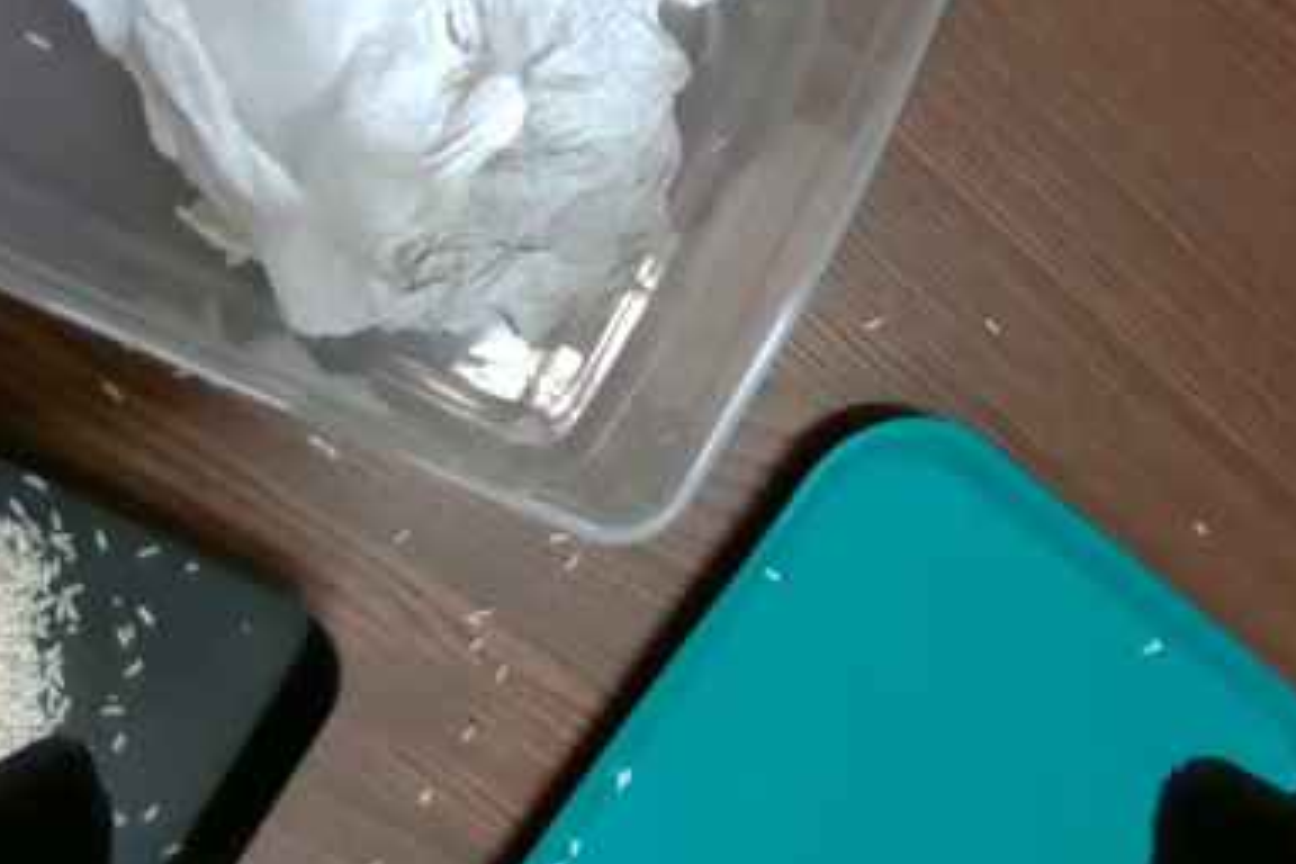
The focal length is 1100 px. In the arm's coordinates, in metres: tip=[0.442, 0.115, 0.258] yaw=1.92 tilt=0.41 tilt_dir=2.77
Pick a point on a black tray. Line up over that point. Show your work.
Black tray: at (231, 693)
Going straight down, the gripper lands at: (402, 395)
Error right in the image ≈ -0.055 m
Error up in the image ≈ -0.093 m
Image right, in the arm's axes = (cos(yaw), sin(yaw)) = (cos(1.92), sin(1.92)) = (-0.342, 0.940)
Image up, in the arm's axes = (-sin(yaw), cos(yaw)) = (-0.940, -0.342)
Move = error right * image right + error up * image up = -0.055 * (-0.342, 0.940) + (-0.093) * (-0.940, -0.342) = (0.106, -0.020) m
New position = tip + move = (0.442, 0.115) + (0.106, -0.020) = (0.548, 0.095) m
Length of the move = sqrt(0.106^2 + (-0.020)^2) = 0.108 m
Lined up before the move (within 0.02 m)? 0.108 >= 0.02, so no
